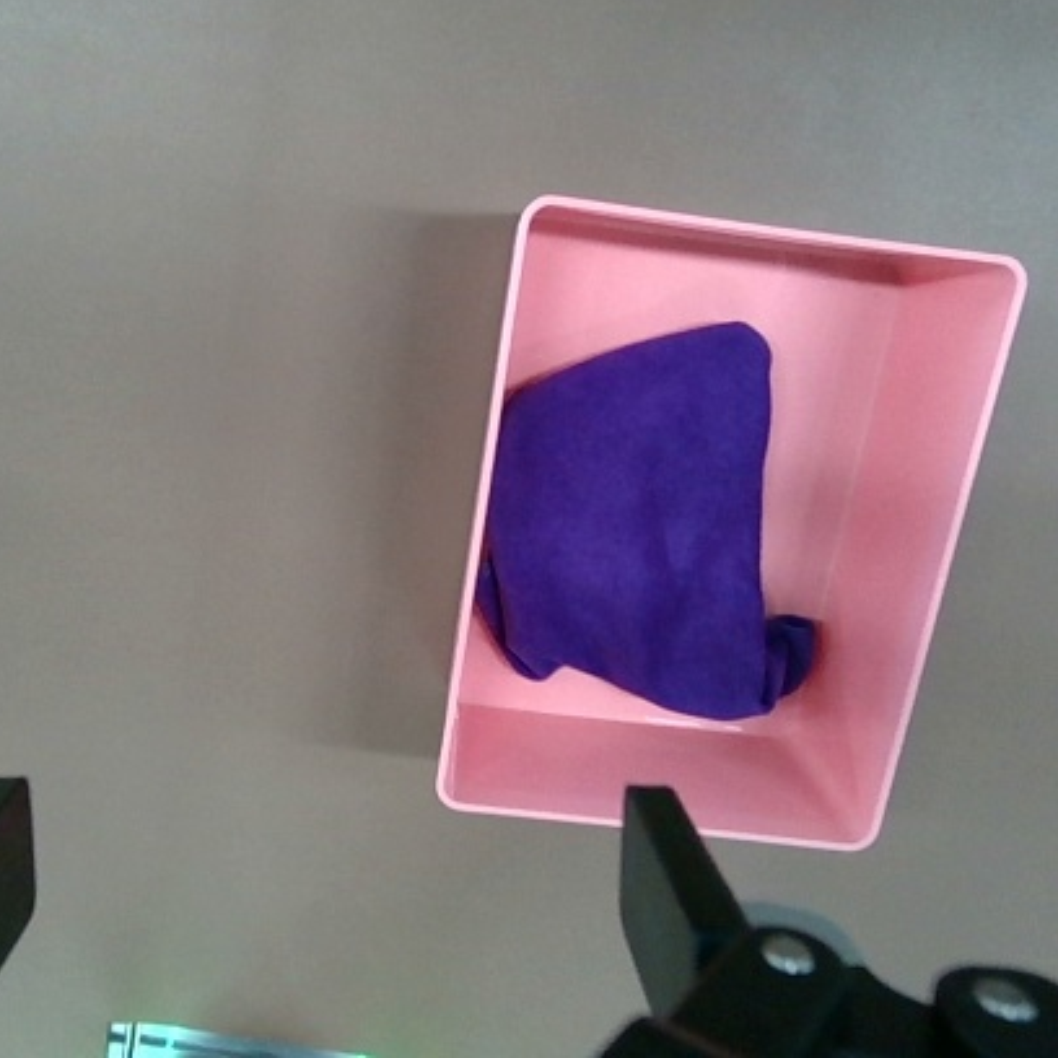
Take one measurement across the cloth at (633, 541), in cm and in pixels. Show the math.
Actual size ≈ 20.7 cm
Endpoints: (602, 357), (661, 707)
Size in the image = √((661 - 602)² + (707 - 357)²) = 355 px
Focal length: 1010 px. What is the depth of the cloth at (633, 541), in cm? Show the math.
Distance = focal length × actual size / size in the image = 1010 × 20.7 / 355 = 58.9 cm
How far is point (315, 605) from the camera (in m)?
0.613
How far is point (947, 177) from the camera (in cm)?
55.2
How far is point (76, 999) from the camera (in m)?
0.683
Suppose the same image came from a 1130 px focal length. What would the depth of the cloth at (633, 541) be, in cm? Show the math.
Distance = focal length × actual size / size in the image = 1130 × 20.7 / 355 = 65.9 cm
